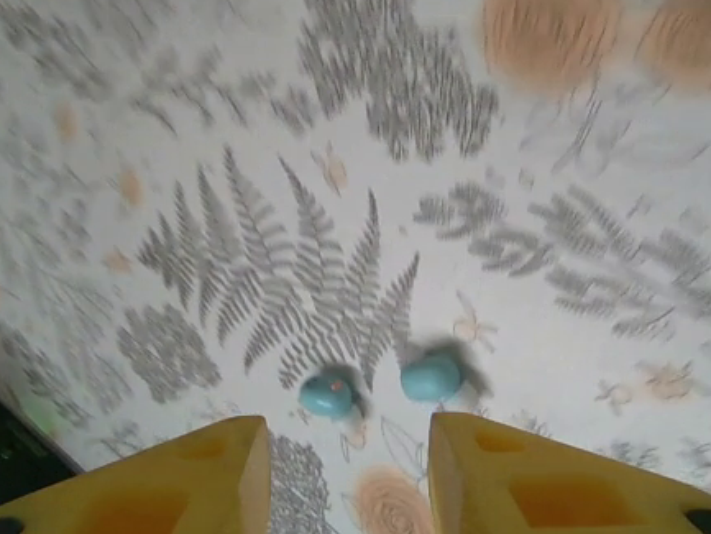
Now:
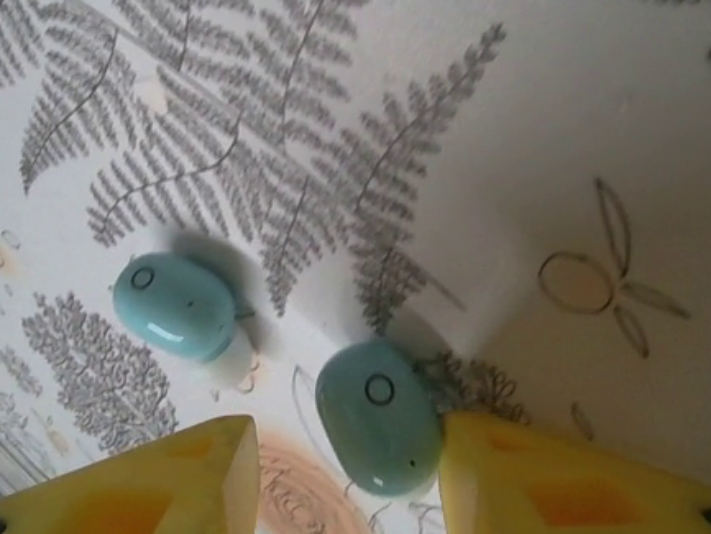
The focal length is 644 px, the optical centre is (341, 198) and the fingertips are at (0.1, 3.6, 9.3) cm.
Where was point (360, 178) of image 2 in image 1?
[390, 316]
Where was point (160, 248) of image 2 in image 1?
[316, 374]
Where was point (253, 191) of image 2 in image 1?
[353, 335]
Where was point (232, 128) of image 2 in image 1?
[342, 311]
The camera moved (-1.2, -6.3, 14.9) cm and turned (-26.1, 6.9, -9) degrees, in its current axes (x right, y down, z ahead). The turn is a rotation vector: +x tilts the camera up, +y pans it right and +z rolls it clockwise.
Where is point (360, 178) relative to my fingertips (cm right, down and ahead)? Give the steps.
Same point in image 1: (390, 316)
Lens distortion: small
Without the rotation = (390, 316) rotated by (26.1, -6.9, 9) degrees = (316, 18)
Disparity in y = 18 − 178 = -160 px
Pixels from centre = 18 − 198 = -180 px
Depth = (focal length × move down − pixels from centre × move ahead) ÷ disparity = (644 × (-6.3) − (-180) × 14.9) ÷ (-160) = (-4057.2 − (-2682)) ÷ (-160) = -1375.2 ÷ (-160) = 8.6 cm
Right of the camera = (x − centre x) × depth ÷ focal length = (360 − 341) × 8.6 ÷ 644 = 0.3 cm
Down from the camera = (y − centre y) × depth ÷ focal length = (178 − 198) × 8.6 ÷ 644 = -0.3 cm
From the fingertips = (right, down, depth) − fingertips = (0.3, -0.3, 8.6) − (0.1, 3.6, 9.3) = (0.2, -3.9, -0.7) cm
Is that point where the fingertips would close? no
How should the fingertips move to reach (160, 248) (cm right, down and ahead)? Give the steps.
Same point in image 1: (316, 374)
Lens distortion: small
Without the rotation = (316, 374) rotated by (26.1, -6.9, 9) degrees = (234, 64)
Disparity in y = 64 − 248 = -184 px
Pixels from centre = 64 − 198 = -134 px
Depth = (focal length × move down − pixels from centre × move ahead) ÷ disparity = (644 × (-6.3) − (-134) × 14.9) ÷ (-184) = (-4057.2 − (-1996.6)) ÷ (-184) = -2060.6 ÷ (-184) = 11.2 cm
Right of the camera = (x − centre x) × depth ÷ focal length = (160 − 341) × 11.2 ÷ 644 = -3.1 cm
Down from the camera = (y − centre y) × depth ÷ focal length = (248 − 198) × 11.2 ÷ 644 = 0.9 cm
From the fingertips = (right, down, depth) − fingertips = (-3.1, 0.9, 11.2) − (0.1, 3.6, 9.3) = (-3.2, -2.7, 1.9) cm
Is that point where the fingertips would close? no
